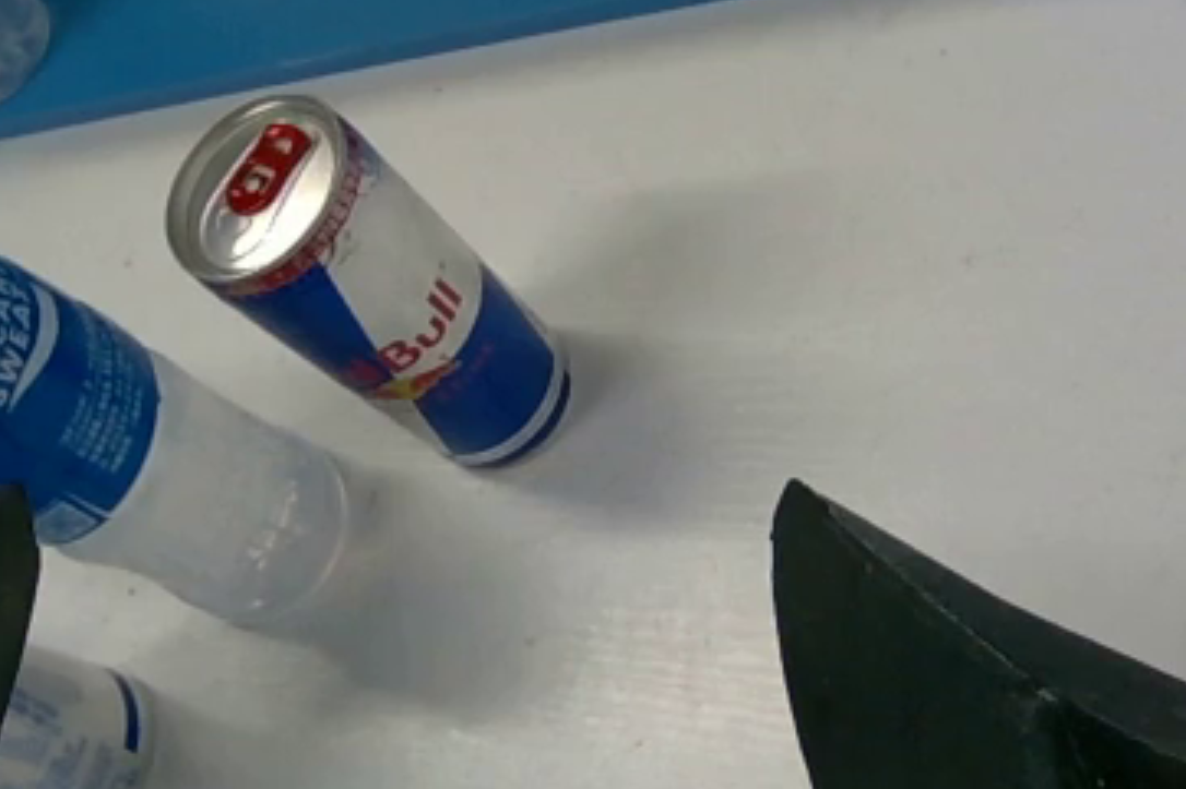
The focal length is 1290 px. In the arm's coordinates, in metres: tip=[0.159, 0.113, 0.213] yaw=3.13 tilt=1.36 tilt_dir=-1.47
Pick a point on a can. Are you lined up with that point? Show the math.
Can: pixel (296, 224)
Spot straight below the gripper: (844, 776)
Error right in the image ≈ -0.078 m
Error up in the image ≈ 0.111 m
Image right, in the arm's axes = (cos(yaw), sin(yaw)) = (cos(3.13), sin(3.13)) = (-1.000, 0.012)
Image up, in the arm's axes = (-sin(yaw), cos(yaw)) = (-0.012, -1.000)
Move = error right × image right + error up × image up = -0.078 × (-1.000, 0.012) + 0.111 × (-0.012, -1.000) = (0.077, -0.112) m
Goal = tip + move = (0.159, 0.113) + (0.077, -0.112) = (0.236, 0.001) m
Length of the move = √(0.077² + (-0.112)²) = 0.136 m
Lined up (within 0.02 m)? 0.136 ≥ 0.02, so no
